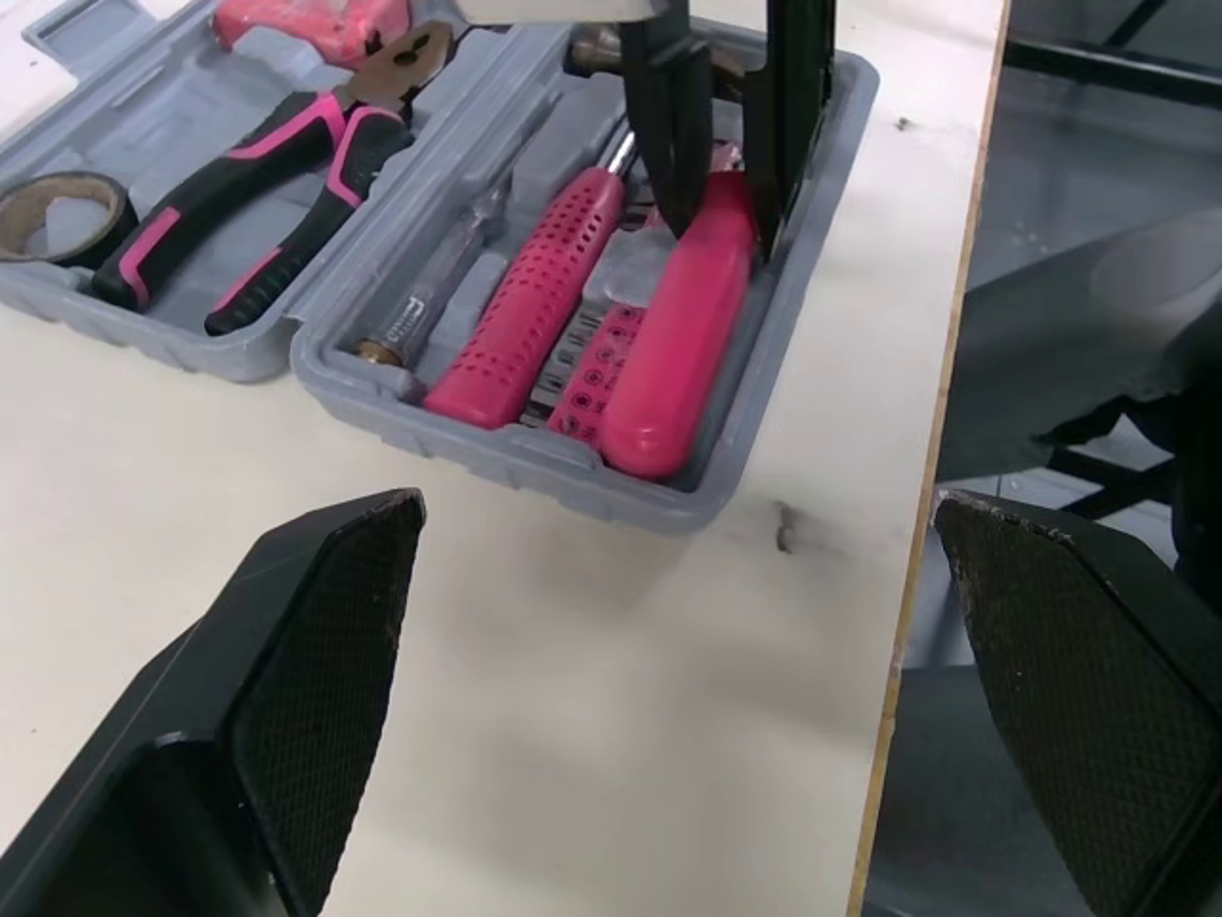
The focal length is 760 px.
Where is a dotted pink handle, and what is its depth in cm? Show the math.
Position in the image: (526, 289)
Edges: (503, 279), (567, 320)
Size in pixels = sqrt((567 - 503)^2 + (320 - 279)^2) = 76 px
Physical size ≈ 2.2 cm
Depth = focal length * physical size / size in pixels = 760 * 2.2 / 76 = 22.0 cm
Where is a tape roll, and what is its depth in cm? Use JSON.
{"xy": [48, 213], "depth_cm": 23.6}
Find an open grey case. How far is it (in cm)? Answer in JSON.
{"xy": [499, 463], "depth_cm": 18.6}
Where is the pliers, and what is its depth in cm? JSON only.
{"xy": [268, 182], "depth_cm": 24.5}
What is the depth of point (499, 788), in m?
0.159
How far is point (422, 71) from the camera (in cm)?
26.8
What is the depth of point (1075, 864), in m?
0.072
